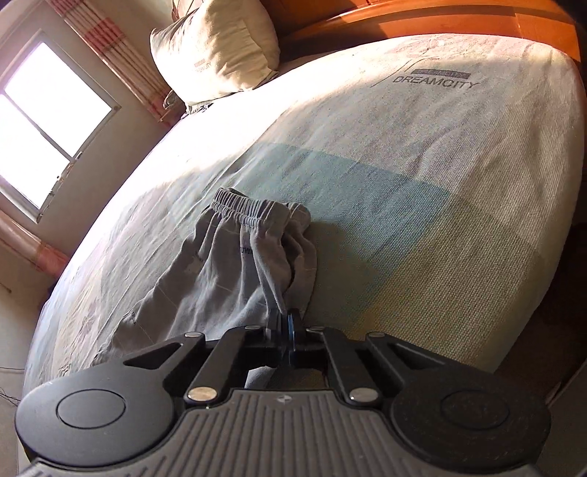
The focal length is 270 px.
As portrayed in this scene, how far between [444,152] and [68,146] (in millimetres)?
2881

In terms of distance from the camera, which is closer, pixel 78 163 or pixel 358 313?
pixel 358 313

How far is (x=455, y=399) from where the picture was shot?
0.157 ft

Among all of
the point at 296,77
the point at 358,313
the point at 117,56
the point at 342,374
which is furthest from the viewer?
the point at 117,56

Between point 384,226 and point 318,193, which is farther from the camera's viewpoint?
point 318,193

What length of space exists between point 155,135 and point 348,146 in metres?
2.448

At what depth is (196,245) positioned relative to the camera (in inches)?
9.96

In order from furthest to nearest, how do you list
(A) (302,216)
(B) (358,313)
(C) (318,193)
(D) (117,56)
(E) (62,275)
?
1. (D) (117,56)
2. (E) (62,275)
3. (C) (318,193)
4. (A) (302,216)
5. (B) (358,313)

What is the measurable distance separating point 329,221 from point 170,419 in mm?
168

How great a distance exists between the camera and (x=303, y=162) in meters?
0.260

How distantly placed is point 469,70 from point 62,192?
2878mm

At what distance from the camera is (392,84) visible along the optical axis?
243 millimetres

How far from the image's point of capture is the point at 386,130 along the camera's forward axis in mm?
209

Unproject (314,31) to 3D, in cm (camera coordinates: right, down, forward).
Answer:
(6.9, -51.2, 47.8)

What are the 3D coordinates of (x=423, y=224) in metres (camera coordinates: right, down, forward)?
(0.082, -0.016, 0.146)

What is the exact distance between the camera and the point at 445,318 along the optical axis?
11.3cm

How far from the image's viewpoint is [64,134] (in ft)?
5.784

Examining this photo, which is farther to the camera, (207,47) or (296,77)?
(207,47)

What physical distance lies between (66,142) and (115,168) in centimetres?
63.8

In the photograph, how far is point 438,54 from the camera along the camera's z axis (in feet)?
0.754

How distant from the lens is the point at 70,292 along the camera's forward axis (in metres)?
0.708

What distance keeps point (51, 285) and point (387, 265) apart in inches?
120.05

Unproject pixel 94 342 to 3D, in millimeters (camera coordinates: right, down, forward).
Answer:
(-318, 152, 359)
